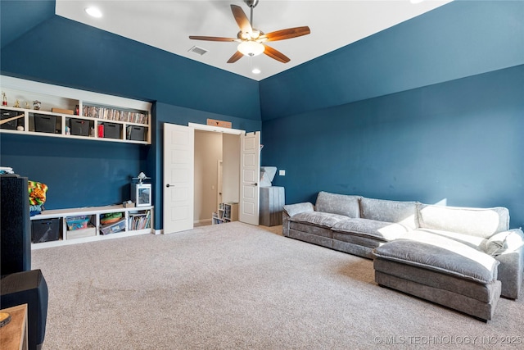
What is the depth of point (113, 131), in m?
4.479
